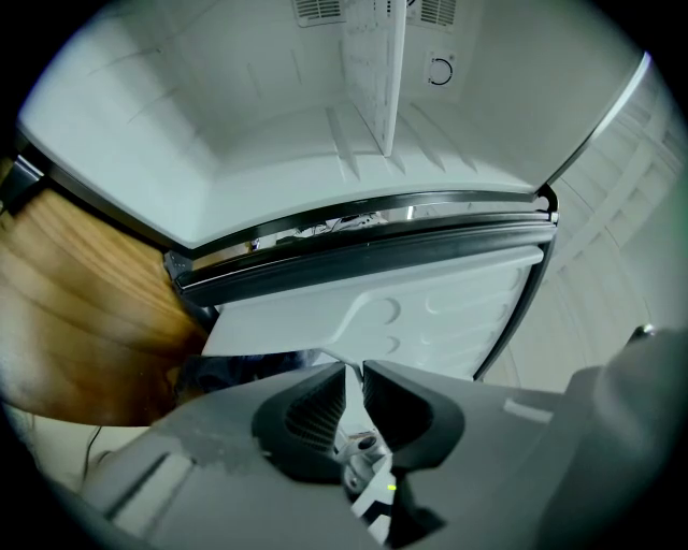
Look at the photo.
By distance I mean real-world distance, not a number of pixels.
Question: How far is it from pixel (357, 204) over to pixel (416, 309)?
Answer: 12.3 centimetres

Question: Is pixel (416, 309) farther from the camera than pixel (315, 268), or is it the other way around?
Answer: Pixel (416, 309)

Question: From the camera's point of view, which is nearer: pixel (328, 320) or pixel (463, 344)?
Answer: Pixel (328, 320)

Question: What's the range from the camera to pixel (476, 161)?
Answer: 12.3 centimetres

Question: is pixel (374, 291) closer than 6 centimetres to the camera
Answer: Nope

